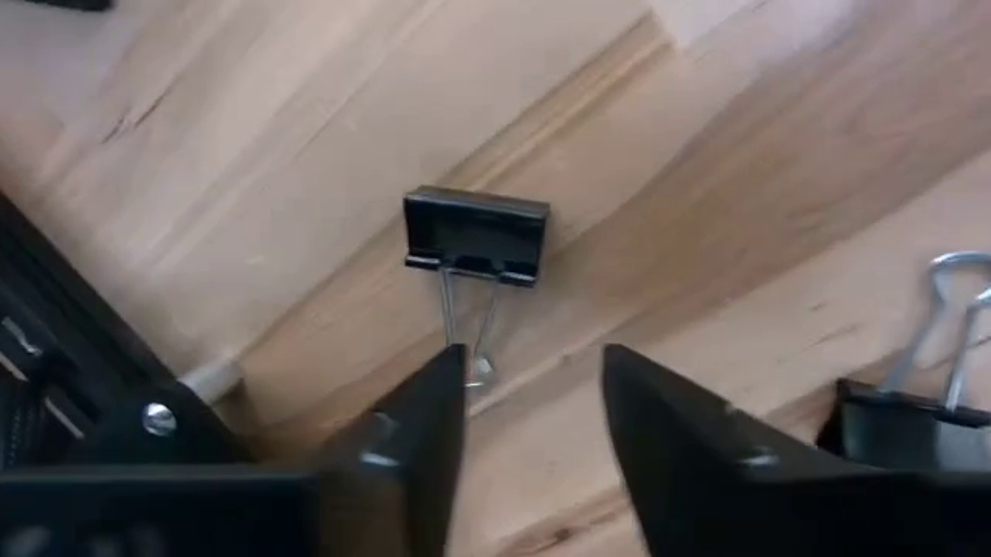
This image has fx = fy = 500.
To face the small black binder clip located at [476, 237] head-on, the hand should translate 16 mm left and 22 mm up.
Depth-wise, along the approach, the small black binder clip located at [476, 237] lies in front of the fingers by 28 mm.
